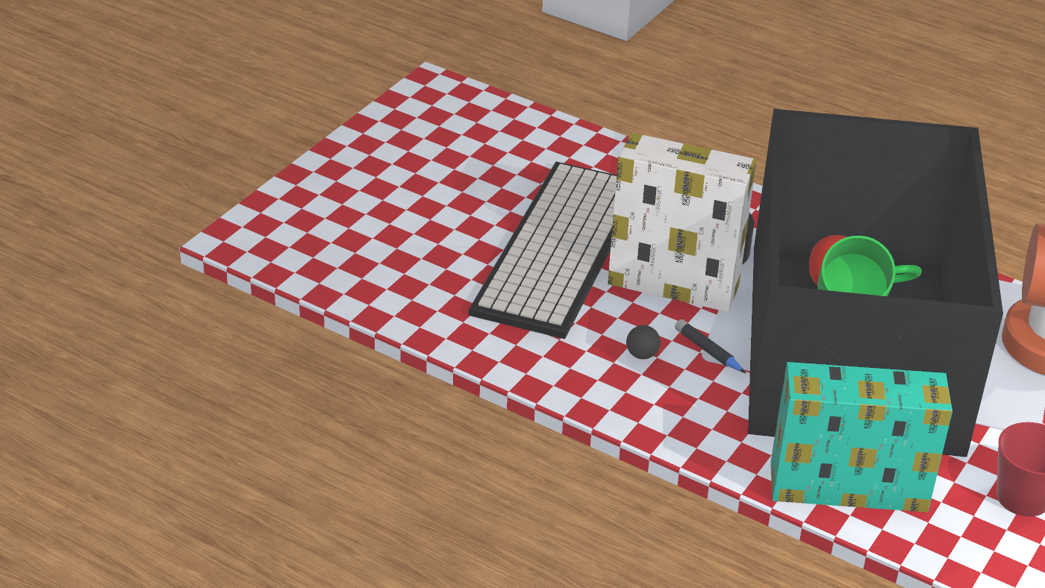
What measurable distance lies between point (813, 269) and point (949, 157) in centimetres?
22.4

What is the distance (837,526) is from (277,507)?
1.160 m

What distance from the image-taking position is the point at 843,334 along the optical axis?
2.137 meters

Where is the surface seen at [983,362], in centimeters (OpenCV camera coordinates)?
(52.5, 7.8, 213.8)

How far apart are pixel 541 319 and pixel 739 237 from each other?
27.0cm

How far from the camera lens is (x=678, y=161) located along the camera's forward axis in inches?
91.92

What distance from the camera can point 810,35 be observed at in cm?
424.1

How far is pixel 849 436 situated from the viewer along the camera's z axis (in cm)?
209.0

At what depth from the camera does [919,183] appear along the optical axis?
243.9 centimetres

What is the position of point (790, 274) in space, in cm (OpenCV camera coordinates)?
(35.6, -2.6, 249.1)

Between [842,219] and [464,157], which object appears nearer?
[842,219]

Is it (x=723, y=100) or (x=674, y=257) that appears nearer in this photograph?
(x=674, y=257)

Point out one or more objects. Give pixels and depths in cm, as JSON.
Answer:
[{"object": "mug", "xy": [862, 268], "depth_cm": 240.2}, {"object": "ball", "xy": [643, 342], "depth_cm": 232.1}]

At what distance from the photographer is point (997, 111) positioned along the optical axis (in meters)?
4.018

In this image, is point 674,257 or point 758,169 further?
point 758,169

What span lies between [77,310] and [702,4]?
169.7cm

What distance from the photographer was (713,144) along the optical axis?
152.73 inches

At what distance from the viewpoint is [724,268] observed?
238.7cm
